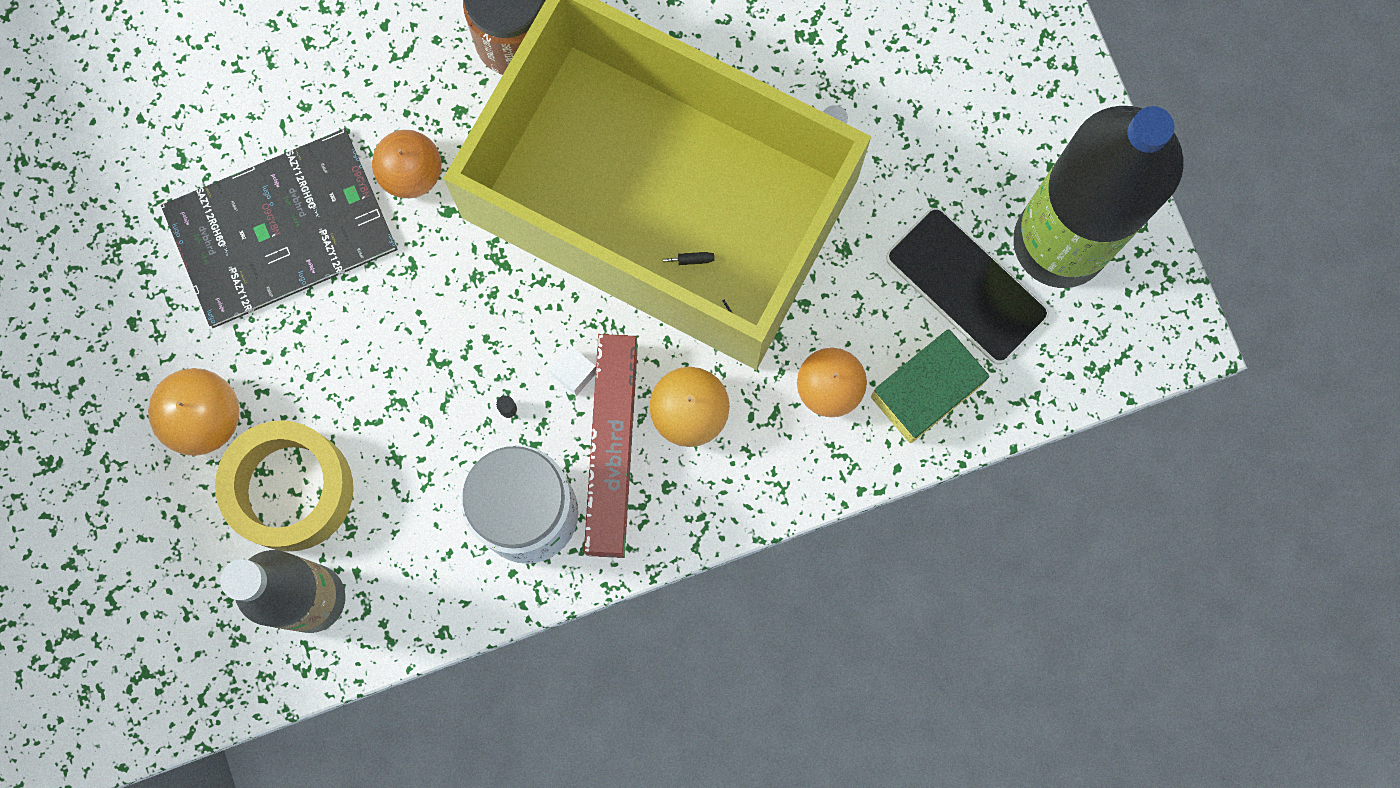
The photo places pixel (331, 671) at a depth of 1.46 metres.
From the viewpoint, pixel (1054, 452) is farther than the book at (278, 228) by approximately 0.86 metres.
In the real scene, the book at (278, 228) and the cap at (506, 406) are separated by 0.27 metres, point to point.
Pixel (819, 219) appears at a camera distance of 1.41 metres.
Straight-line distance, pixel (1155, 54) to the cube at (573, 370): 1.36 metres.
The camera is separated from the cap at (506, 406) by 1.47 metres.
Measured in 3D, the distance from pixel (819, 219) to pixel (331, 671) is 0.57 metres.
